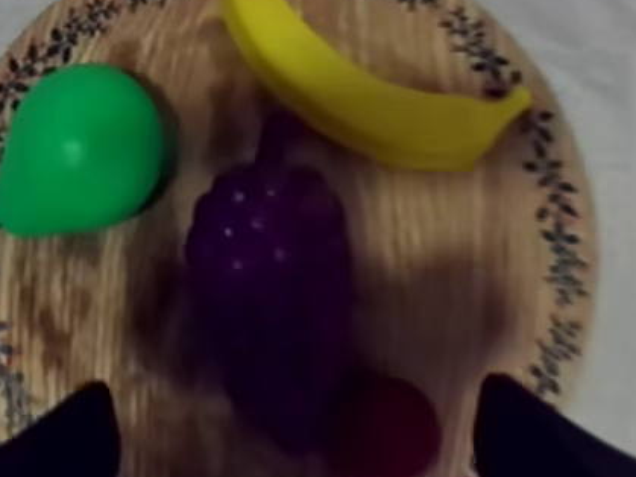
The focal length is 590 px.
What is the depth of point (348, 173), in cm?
25.4
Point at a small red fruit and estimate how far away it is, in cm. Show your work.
Position in the image: (386, 429)
Edges: (334, 420), (438, 448)
Size in the image = √((438 - 334)² + (448 - 420)²) = 108 px
Physical size ≈ 4.2 cm
Depth = focal length · physical size / size in the image = 590 · 4.2 / 108 = 22.9 cm
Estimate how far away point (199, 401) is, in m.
0.25
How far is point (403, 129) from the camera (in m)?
0.23
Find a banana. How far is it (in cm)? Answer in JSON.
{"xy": [371, 90], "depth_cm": 22.4}
